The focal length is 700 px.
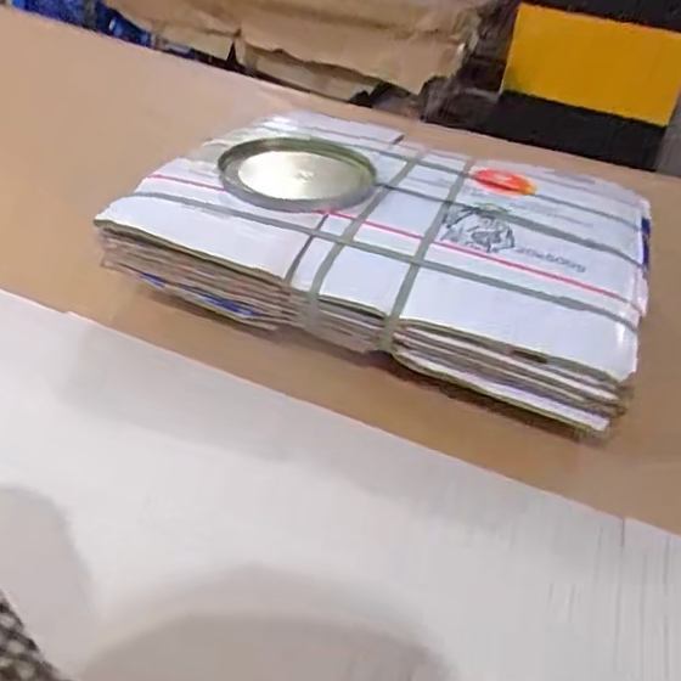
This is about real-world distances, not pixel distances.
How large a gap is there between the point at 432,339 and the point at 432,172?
0.292 meters

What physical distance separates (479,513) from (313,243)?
0.296 metres

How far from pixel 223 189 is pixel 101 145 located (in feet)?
3.081

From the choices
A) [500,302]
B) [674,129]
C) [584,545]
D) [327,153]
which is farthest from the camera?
[674,129]

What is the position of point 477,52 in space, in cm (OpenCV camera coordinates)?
(50.3, -105.7, 257.3)

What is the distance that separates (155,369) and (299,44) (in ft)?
4.549

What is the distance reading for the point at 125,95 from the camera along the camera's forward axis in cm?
145.7

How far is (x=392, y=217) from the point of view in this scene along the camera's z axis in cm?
72.4

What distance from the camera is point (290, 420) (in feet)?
1.954

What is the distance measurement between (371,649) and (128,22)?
197.9 centimetres

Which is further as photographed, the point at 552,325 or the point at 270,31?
the point at 270,31

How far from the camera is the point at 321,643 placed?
410 millimetres

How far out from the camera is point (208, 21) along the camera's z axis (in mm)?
1936

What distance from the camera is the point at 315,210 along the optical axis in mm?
703

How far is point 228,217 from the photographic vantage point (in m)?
0.691

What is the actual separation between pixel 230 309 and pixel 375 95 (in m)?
1.640

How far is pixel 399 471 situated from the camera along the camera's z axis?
559mm

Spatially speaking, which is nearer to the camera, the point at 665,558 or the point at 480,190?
the point at 665,558

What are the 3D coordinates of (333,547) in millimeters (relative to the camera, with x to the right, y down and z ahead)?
(-5, 148, 499)

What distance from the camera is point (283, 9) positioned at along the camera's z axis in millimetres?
1703

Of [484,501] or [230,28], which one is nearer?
[484,501]

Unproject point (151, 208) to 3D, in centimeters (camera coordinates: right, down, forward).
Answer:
(-18.9, -13.2, 69.9)

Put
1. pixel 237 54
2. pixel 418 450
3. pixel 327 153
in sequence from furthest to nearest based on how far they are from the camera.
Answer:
pixel 237 54 → pixel 327 153 → pixel 418 450
